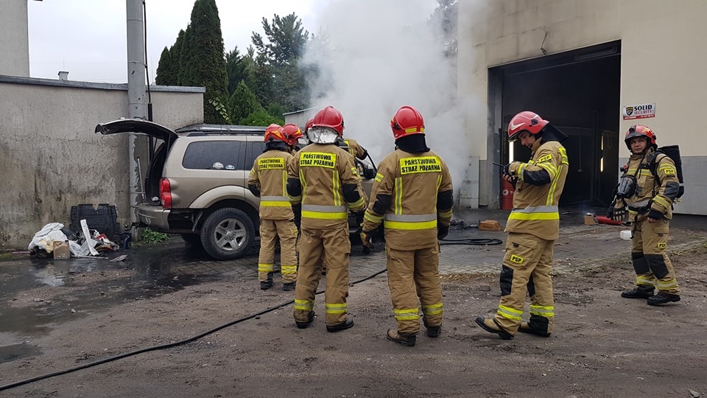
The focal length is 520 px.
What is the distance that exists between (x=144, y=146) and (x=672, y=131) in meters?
10.1

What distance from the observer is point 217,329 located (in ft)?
14.7

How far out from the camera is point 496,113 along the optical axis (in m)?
14.3

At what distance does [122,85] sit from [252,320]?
6.58 metres

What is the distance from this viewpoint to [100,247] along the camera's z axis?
28.0ft

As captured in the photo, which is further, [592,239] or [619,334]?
[592,239]

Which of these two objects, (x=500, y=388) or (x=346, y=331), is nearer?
(x=500, y=388)

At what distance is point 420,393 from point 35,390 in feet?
8.10

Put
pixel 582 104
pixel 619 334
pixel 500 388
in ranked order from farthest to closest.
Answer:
1. pixel 582 104
2. pixel 619 334
3. pixel 500 388

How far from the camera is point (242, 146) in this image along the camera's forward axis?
8.00 metres

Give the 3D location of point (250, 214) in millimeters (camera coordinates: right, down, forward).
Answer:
(-1572, 242, 7922)

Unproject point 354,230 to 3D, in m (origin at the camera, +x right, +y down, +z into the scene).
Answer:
(0.02, 0.51, 8.36)

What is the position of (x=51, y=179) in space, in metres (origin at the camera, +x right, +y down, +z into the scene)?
(-5.23, -0.34, 8.96)

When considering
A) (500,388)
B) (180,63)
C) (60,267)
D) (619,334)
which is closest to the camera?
(500,388)

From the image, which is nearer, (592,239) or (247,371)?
(247,371)

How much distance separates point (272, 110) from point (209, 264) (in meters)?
20.0

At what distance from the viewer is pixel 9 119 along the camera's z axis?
858 centimetres

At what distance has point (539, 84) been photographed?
1519 centimetres

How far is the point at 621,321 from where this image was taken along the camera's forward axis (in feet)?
15.5

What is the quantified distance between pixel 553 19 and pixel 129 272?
10580 millimetres

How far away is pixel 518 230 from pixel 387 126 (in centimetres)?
906

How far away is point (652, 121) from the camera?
10414 millimetres

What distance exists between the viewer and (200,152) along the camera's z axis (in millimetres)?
7621
